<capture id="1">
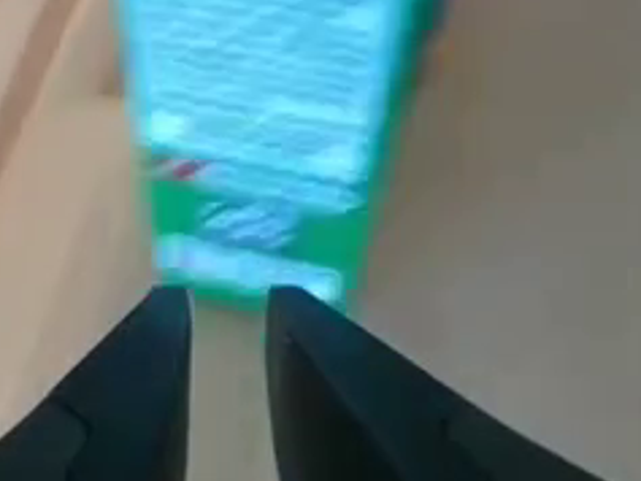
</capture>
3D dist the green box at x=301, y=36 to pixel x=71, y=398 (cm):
6.2
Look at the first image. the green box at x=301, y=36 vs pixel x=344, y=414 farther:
green box at x=301, y=36
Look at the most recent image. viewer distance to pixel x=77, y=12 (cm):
43.8
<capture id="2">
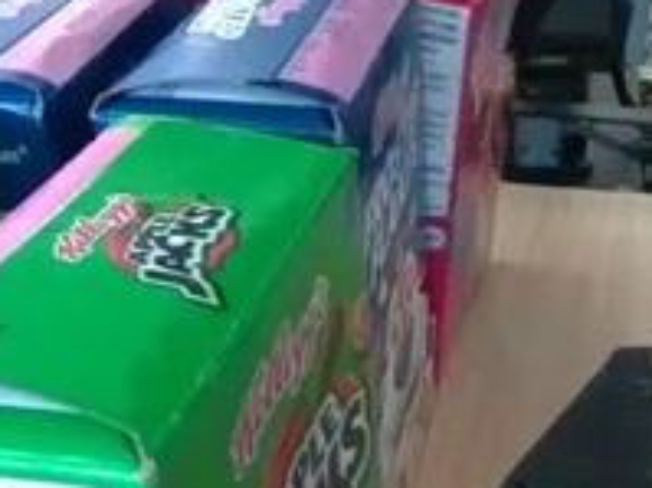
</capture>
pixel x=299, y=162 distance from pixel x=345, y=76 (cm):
3.1
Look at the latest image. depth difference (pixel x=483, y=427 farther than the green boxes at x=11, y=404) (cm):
16.7
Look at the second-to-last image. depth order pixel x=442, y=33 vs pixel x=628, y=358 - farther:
pixel x=442, y=33
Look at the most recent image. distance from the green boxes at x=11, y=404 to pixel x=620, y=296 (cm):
24.5
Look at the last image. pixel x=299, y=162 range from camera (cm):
16.4
